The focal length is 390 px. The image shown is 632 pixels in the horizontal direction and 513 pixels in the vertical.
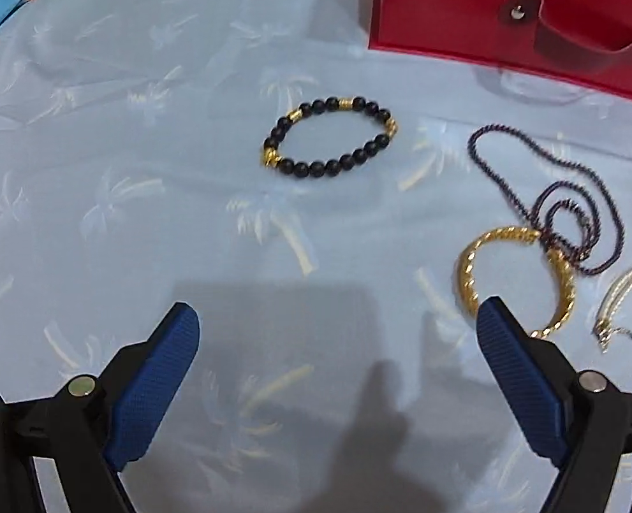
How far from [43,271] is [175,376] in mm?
133

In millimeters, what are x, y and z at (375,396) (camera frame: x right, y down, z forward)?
(23, 57, 150)

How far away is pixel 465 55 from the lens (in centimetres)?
24.4

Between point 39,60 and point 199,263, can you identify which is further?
point 39,60

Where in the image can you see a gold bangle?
(465, 271)

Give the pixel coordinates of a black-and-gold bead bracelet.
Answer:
(330, 140)

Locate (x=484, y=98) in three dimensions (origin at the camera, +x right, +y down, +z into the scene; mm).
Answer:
(111, -101, 225)

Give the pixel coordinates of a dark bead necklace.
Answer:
[546, 194]

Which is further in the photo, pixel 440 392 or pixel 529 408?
pixel 440 392

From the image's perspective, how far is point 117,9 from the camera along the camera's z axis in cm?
29.7

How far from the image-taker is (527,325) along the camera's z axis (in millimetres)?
159

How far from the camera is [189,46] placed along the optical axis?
10.04 inches

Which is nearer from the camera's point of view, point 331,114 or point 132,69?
point 331,114

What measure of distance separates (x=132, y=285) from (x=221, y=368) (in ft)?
0.193

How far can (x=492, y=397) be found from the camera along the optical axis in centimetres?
14.6

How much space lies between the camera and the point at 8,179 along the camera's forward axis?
201 millimetres

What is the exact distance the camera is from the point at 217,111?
0.221 m

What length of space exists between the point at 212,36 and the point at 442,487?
1.048 feet

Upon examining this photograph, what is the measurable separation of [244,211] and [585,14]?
26.2 centimetres

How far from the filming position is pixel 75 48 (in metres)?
0.267
